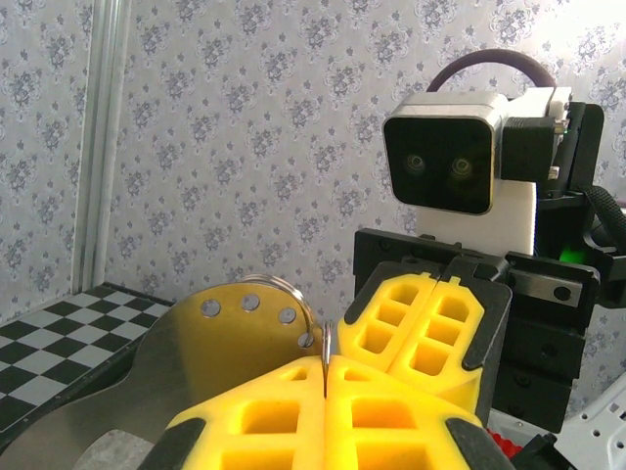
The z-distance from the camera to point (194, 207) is 0.73 m.
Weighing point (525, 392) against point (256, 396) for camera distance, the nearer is point (256, 396).
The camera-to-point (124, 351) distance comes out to 0.54 m.
